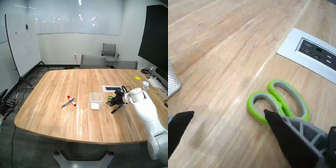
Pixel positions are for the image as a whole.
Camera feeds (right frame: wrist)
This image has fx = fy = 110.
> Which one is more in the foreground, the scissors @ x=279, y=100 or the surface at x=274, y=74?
the scissors @ x=279, y=100
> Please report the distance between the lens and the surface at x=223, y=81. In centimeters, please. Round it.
18 cm
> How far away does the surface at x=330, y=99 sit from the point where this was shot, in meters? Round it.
0.19 m
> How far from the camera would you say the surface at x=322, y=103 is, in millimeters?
181 mm
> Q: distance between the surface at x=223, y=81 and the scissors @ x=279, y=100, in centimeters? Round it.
9 cm
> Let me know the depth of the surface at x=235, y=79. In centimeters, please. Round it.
18 cm
